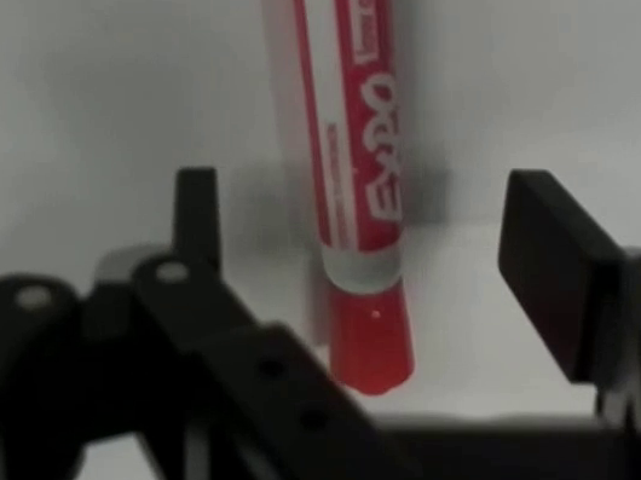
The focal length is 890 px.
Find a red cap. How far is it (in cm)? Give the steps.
Pixel: (370, 363)
Opposite edges: (330, 341), (410, 337)
Size in pixels = √((410 - 330)² + (341 - 337)²) = 80 px
Real size ≈ 1.7 cm
Depth = focal length × real size / size in pixels = 890 × 1.7 / 80 = 18.9 cm
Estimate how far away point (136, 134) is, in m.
0.191
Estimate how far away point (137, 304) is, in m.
0.118
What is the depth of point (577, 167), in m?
0.204
